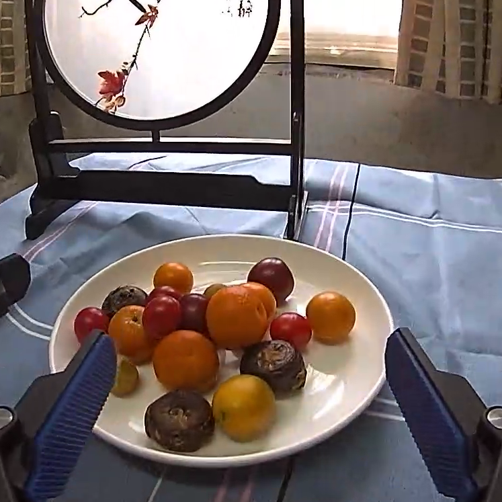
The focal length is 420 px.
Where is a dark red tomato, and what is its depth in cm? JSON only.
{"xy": [288, 326], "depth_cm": 29.0}
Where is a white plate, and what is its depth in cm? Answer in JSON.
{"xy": [344, 378], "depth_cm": 26.8}
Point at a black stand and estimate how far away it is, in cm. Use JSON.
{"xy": [64, 184], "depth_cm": 53.3}
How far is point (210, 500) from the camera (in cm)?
19.6
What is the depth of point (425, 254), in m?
0.429
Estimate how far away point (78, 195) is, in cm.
53.0
